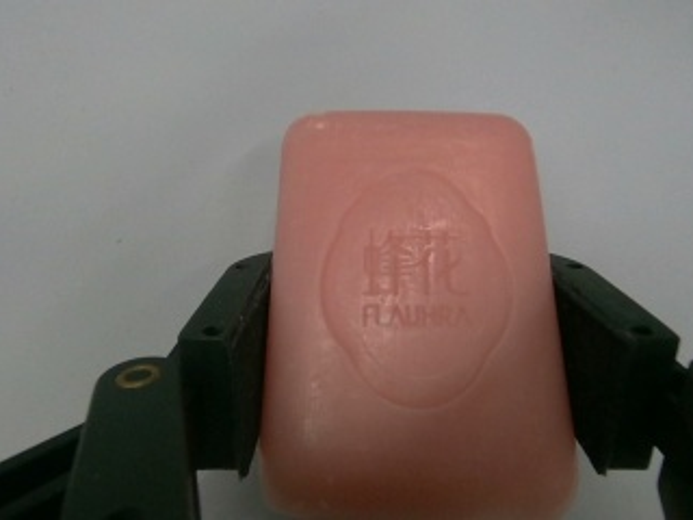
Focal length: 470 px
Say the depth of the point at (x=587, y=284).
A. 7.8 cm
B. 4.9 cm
A.
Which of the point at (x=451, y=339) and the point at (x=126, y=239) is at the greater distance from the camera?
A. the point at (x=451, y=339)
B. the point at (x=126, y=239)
B.
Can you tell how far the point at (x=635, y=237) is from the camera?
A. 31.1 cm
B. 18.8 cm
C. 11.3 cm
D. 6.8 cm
C.
